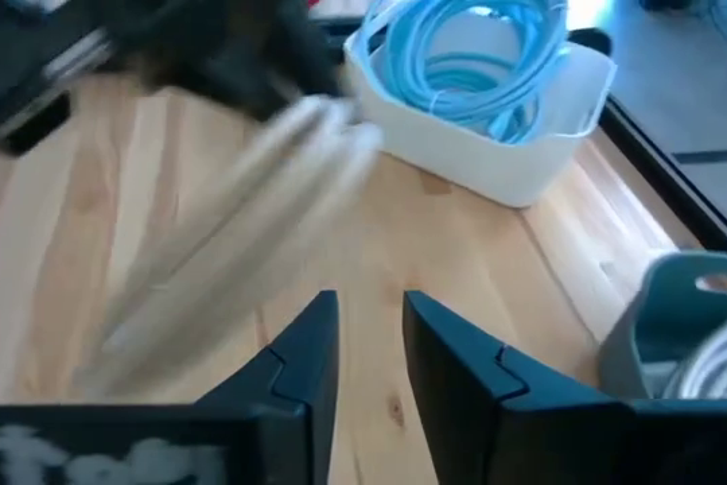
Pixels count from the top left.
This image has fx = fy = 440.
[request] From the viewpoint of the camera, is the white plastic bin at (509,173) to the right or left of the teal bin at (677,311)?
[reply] Left.
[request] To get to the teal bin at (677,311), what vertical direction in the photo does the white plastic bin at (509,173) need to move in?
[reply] Down.
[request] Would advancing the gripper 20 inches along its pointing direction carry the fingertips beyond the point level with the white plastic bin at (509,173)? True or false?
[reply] True.
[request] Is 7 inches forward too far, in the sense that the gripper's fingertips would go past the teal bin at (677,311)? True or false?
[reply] True.
